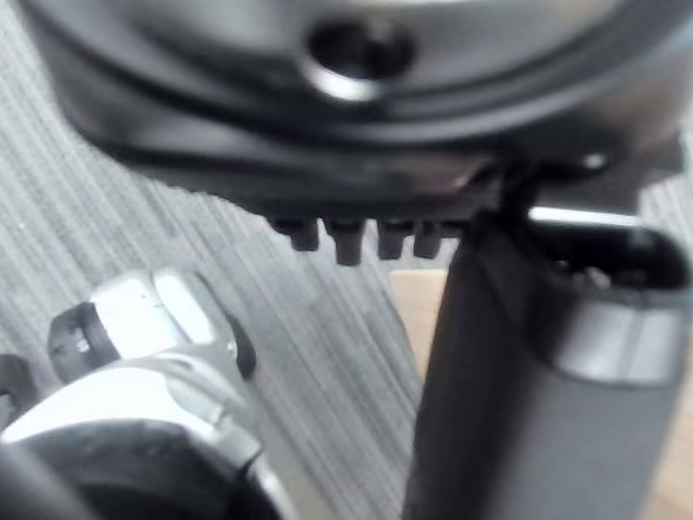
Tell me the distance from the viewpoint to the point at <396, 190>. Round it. It's about 6 cm away.
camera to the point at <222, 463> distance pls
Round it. The depth is 11 cm.
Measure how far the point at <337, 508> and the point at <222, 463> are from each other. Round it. Looks like 68 cm.
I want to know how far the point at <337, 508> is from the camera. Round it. 65 cm.
